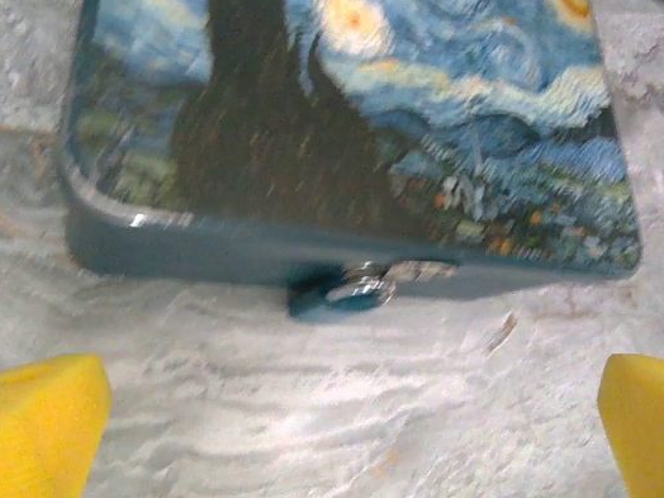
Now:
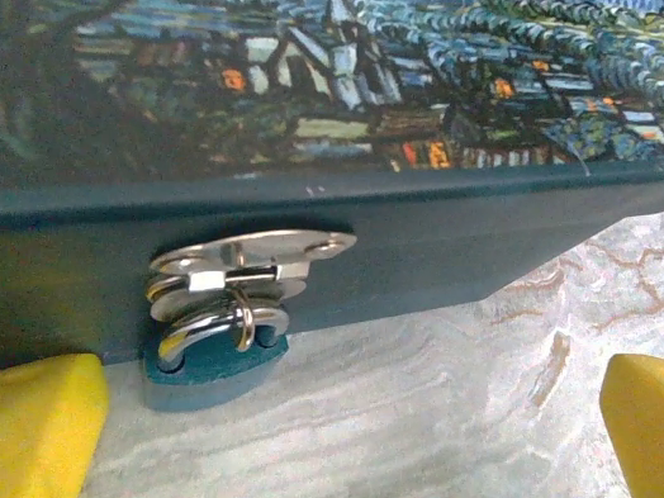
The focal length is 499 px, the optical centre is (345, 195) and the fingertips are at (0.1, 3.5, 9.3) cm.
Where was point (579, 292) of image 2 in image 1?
[531, 294]
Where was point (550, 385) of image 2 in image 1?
[500, 341]
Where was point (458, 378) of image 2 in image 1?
[451, 323]
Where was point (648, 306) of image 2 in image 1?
[568, 312]
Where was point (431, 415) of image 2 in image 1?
[433, 337]
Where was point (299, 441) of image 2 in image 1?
[365, 333]
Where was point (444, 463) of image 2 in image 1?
[434, 365]
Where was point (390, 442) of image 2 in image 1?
[410, 346]
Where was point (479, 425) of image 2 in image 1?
[456, 351]
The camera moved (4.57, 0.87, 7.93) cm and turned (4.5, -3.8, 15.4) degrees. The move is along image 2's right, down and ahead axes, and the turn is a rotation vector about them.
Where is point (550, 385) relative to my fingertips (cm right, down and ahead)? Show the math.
Match in image 1: (500, 341)
Lens distortion: small
With the camera's turn undone = (500, 341) rotated by (-4.5, 3.8, -15.4) degrees = (582, 335)
Shift in y = 335 - 385 = -50 px
Pixels from centre = 335 - 195 = 140 px
Depth = (focal length × move down - pixels from centre × move ahead) / shift = (499 × 0.87 - 140 × 7.93) / (-50) = (434.13 - 1110.2) / (-50) = -676.07 / (-50) = 13.5 cm
Right of the camera = (x - centre x) × depth / focal length = (550 - 345) × 13.5 / 499 = 5.5 cm
Down from the camera = (y - centre y) × depth / focal length = (385 - 195) × 13.5 / 499 = 5.1 cm
From the fingertips = (right, down, depth) - fingertips = (5.5, 5.1, 13.5) - (0.1, 3.5, 9.3) = (5.4, 1.6, 4.2) cm
Would closing now pinch that exact spot? no
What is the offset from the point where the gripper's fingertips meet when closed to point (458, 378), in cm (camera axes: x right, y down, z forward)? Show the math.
Match in image 1: (451, 323)
Lens distortion: small
With the camera's turn undone = (451, 323) rotated by (-4.5, 3.8, -15.4) degrees = (525, 329)
Shift in x = 525 - 458 = 67 px
Pixels from centre = 525 - 345 = 180 px
Depth = (focal length × move right - pixels from centre × move ahead) / shift = (499 × 4.57 - 180 × 7.93) / 67 = (2280.43 - 1427.4) / 67 = 853.03 / 67 = 12.7 cm
Right of the camera = (x - centre x) × depth / focal length = (458 - 345) × 12.7 / 499 = 2.9 cm
Down from the camera = (y - centre y) × depth / focal length = (378 - 195) × 12.7 / 499 = 4.7 cm
From the fingertips = (right, down, depth) - fingertips = (2.9, 4.7, 12.7) - (0.1, 3.5, 9.3) = (2.8, 1.2, 3.4) cm
Would closing now pinch that exact spot? no
